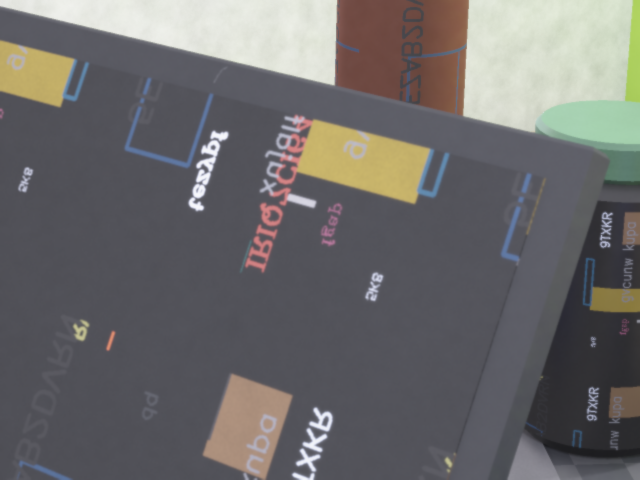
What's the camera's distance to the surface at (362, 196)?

45.2 cm.

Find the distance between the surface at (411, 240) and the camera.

44.3 cm.

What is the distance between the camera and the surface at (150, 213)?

48.5 cm.

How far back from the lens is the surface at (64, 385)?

48.8 cm.

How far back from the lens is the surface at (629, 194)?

71.2 cm.

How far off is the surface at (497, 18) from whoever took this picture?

395.4 cm.

